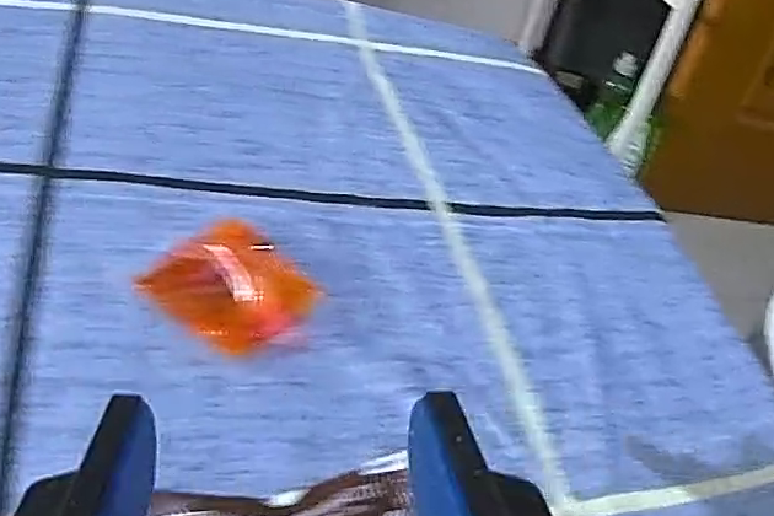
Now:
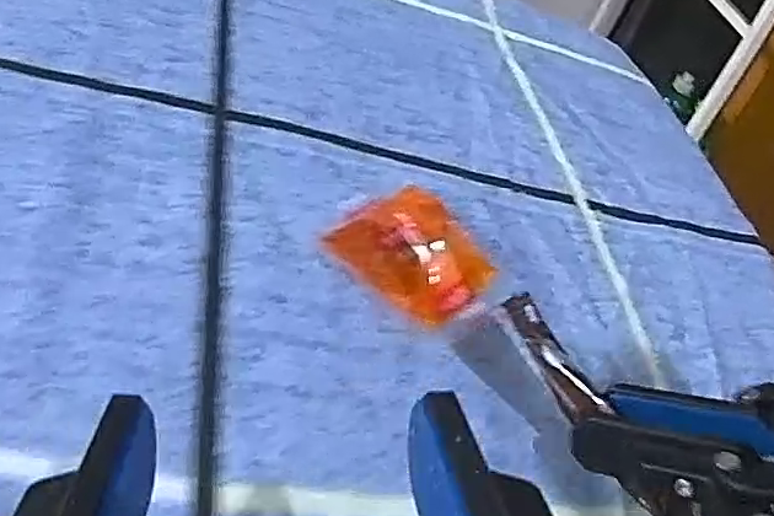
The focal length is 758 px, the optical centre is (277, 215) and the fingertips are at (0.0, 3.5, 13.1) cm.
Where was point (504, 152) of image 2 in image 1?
[353, 168]
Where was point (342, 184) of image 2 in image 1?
[162, 226]
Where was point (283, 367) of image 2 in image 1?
[78, 411]
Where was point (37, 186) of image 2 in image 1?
out of view
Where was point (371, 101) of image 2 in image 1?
[208, 138]
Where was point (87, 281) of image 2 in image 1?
out of view
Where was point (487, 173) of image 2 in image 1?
[329, 192]
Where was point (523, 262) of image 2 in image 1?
[360, 277]
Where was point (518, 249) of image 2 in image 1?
[355, 264]
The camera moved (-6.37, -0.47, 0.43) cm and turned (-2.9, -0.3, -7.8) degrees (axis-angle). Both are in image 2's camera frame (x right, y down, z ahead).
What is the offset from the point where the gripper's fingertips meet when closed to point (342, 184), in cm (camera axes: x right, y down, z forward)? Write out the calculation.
In image 1: (162, 226)
Lens distortion: small
With the camera's turn undone = (162, 226) rotated by (2.9, 0.3, 7.8) degrees = (168, 172)
Parallax in x = 168 - 342 = -174 px
Pixels from centre = 168 - 277 = -109 px
Depth = (focal length · move right - pixels from centre · move ahead) / parallax = (758 · (-6.37) - (-109) · 0.43) / (-174) = (-4828.46 - (-46.87)) / (-174) = -4781.59 / (-174) = 27.5 cm
Right of the camera = (x - centre x) · depth / focal length = (342 - 277) · 27.5 / 758 = 2.4 cm
Down from the camera = (y - centre y) · depth / focal length = (184 - 215) · 27.5 / 758 = -1.1 cm
From the fingertips = (right, down, depth) - fingertips = (2.4, -1.1, 27.5) - (0.0, 3.5, 13.1) = (2.4, -4.6, 14.4) cm
Between the fingers? no
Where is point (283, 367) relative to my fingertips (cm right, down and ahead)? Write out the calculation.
In image 1: (78, 411)
Lens distortion: small
With the camera's turn undone = (78, 411) rotated by (2.9, 0.3, 7.8) degrees = (62, 342)
Parallax in x = 62 - 283 = -221 px
Pixels from centre = 62 - 277 = -215 px
Depth = (focal length · move right - pixels from centre · move ahead) / parallax = (758 · (-6.37) - (-215) · 0.43) / (-221) = (-4828.46 - (-92.45)) / (-221) = -4736.01 / (-221) = 21.4 cm
Right of the camera = (x - centre x) · depth / focal length = (283 - 277) · 21.4 / 758 = 0.2 cm
Down from the camera = (y - centre y) · depth / focal length = (367 - 215) · 21.4 / 758 = 4.3 cm
From the fingertips = (right, down, depth) - fingertips = (0.2, 4.3, 21.4) - (0.0, 3.5, 13.1) = (0.2, 0.8, 8.3) cm
Between the fingers? no
